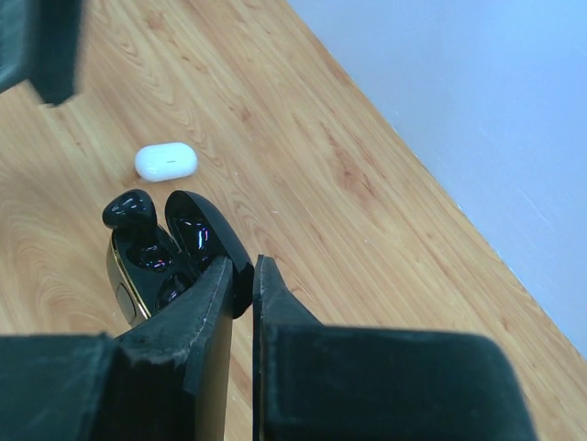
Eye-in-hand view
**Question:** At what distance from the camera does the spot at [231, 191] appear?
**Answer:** 449 millimeters

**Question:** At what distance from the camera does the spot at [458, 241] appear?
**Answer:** 589 millimeters

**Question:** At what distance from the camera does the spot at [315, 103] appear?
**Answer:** 597 millimeters

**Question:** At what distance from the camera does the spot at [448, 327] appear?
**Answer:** 501 millimeters

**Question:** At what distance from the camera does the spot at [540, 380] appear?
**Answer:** 529 millimeters

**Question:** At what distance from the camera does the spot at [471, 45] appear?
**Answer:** 535 millimeters

